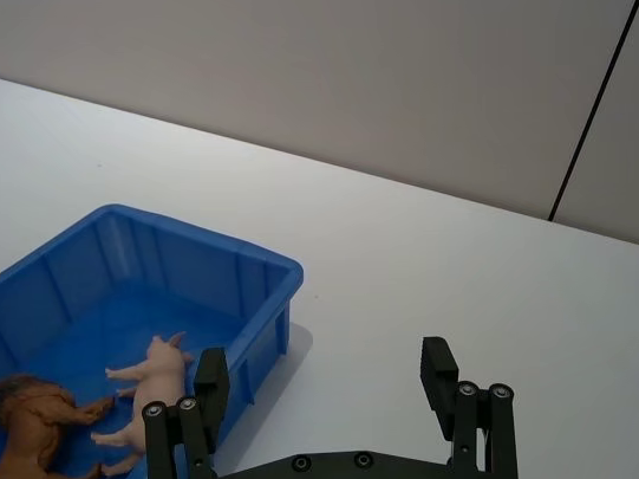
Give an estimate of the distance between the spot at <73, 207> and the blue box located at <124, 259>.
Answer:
Around 0.155 metres, point to point.
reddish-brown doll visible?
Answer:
yes
